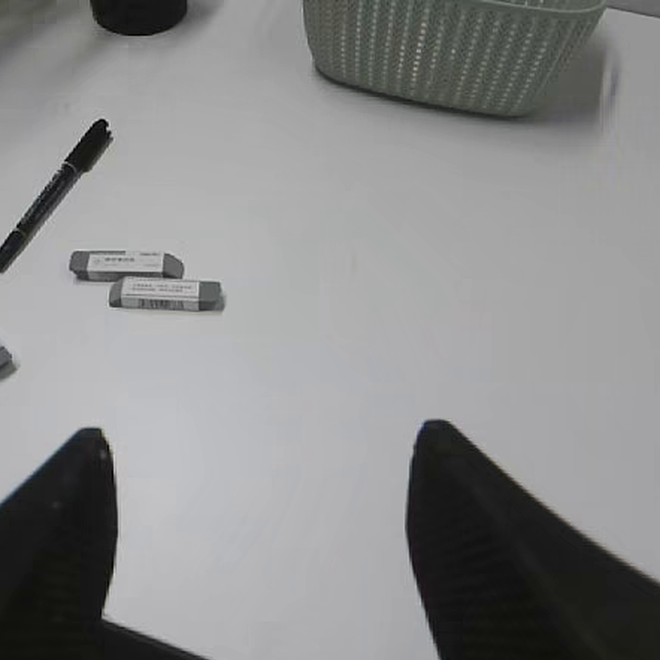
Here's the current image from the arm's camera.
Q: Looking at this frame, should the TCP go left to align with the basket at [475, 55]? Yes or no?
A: No
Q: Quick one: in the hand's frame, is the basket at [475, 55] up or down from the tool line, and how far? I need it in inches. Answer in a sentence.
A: The TCP, moving up or down in the gripper frame to center on the basket at [475, 55], needs to go 1.5 inches up.
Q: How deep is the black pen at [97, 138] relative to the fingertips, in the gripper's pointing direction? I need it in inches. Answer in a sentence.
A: The approach depth from the fingertips to the black pen at [97, 138] is about 15.7 inches.
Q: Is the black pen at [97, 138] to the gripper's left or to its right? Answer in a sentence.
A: Measured against the claw, the black pen at [97, 138] lies left.
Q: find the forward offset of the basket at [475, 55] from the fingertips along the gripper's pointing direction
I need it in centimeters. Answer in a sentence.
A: The gripper's remaining advance to be level with the basket at [475, 55] is 40.0 centimeters.
